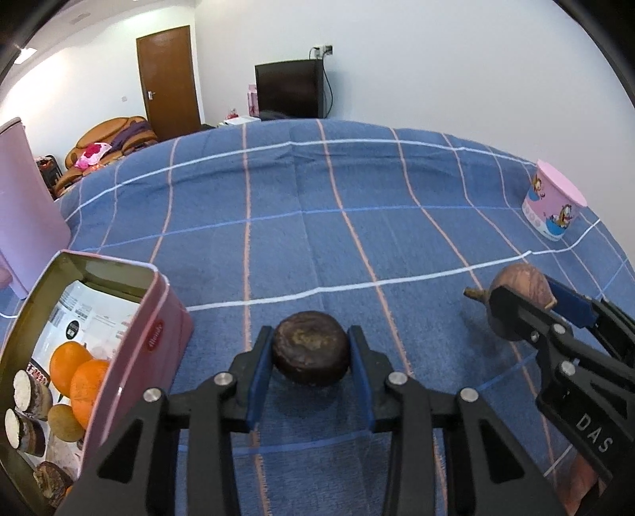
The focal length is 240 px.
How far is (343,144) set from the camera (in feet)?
0.795

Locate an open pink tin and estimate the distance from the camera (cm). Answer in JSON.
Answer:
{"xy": [119, 349], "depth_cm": 7.8}

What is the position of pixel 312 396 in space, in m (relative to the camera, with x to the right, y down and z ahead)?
(0.001, 0.065, 0.114)

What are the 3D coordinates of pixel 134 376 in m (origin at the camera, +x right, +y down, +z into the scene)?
(-0.083, 0.050, 0.084)

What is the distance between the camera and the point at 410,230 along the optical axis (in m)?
0.208

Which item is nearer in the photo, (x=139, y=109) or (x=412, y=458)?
(x=412, y=458)

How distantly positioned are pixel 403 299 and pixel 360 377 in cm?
8.9

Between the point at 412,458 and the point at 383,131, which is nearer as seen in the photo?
the point at 412,458

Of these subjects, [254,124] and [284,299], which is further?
[254,124]

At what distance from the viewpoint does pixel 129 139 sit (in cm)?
201.4

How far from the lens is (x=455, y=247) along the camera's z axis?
7.62 inches

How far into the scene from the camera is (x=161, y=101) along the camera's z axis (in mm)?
2549

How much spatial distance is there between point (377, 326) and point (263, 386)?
0.274 feet

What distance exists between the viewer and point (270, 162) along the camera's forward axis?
9.23 inches

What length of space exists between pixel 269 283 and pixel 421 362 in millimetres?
112

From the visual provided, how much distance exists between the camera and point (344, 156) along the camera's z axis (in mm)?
244

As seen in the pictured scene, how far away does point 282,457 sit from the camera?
0.301 ft

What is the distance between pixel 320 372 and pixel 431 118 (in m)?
1.230

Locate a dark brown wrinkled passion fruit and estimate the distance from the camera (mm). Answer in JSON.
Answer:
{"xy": [310, 348], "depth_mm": 100}
